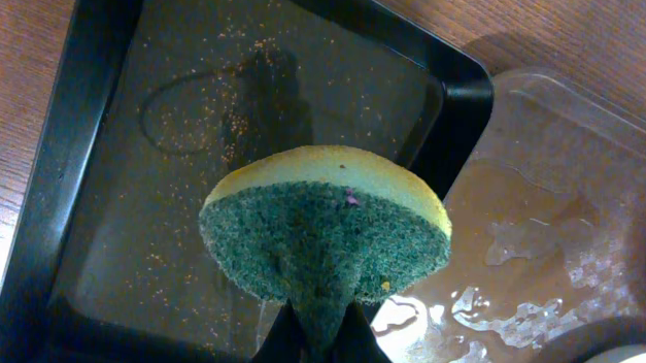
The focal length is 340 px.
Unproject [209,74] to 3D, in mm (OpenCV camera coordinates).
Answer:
(-62, -58, 181)

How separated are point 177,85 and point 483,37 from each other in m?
0.180

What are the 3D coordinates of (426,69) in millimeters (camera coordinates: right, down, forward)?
(61, -66, 197)

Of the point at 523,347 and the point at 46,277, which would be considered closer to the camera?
the point at 46,277

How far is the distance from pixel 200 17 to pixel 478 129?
0.513 feet

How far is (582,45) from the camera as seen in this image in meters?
0.211

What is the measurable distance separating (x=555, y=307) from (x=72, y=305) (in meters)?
0.359

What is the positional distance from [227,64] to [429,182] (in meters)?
0.135

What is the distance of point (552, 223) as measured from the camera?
0.813ft

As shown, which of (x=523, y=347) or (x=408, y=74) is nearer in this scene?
(x=408, y=74)

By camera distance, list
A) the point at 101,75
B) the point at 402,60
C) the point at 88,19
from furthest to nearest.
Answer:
the point at 402,60 > the point at 101,75 > the point at 88,19

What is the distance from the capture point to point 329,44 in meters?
0.186

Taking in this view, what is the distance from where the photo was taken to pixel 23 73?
17.1 cm

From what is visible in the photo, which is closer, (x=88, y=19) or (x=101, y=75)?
(x=88, y=19)

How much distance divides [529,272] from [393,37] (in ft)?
0.686

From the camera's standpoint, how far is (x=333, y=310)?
0.079 meters

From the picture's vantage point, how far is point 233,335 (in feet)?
0.767

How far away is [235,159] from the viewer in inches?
7.74

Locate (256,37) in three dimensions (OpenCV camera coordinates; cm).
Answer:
(-3.6, -7.7, 17.9)

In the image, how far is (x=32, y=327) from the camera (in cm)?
20.3

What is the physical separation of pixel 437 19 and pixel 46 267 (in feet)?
0.881

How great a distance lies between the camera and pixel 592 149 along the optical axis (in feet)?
0.764

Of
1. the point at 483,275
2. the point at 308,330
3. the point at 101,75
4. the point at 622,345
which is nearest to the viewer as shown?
the point at 308,330
